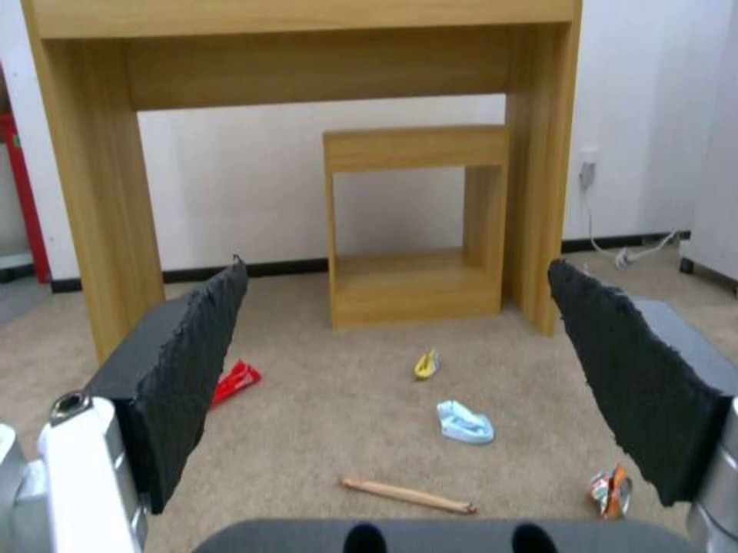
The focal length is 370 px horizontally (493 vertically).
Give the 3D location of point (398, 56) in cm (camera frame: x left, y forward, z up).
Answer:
(-9.9, 125.7, 56.7)

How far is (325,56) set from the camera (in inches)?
48.85

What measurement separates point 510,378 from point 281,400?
23.76 inches

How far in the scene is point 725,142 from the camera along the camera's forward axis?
131.8 centimetres

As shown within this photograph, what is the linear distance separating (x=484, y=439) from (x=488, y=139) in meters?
0.718

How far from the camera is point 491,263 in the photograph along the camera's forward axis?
1.285 m

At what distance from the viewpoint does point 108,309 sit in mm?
1067

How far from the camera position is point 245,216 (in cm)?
162.3

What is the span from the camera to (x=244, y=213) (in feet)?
5.321

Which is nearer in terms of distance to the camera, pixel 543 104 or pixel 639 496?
pixel 639 496

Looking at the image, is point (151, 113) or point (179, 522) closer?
point (179, 522)

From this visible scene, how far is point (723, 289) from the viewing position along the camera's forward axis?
1366mm

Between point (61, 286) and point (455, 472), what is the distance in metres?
1.781

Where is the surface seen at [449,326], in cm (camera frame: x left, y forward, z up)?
(-26.4, 122.0, -12.9)

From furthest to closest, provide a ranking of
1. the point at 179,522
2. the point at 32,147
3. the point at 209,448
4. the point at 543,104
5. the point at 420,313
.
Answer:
the point at 32,147
the point at 420,313
the point at 543,104
the point at 209,448
the point at 179,522

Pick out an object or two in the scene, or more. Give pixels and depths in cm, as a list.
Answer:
- mask (463,422): 79.7 cm
- stick (407,495): 68.0 cm
- wooden table (308,62): 124.3 cm
- small yellow wrapper (428,364): 100.2 cm
- can (610,491): 62.3 cm

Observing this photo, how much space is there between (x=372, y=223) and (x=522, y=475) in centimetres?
111.1

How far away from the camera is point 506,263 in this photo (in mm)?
1373
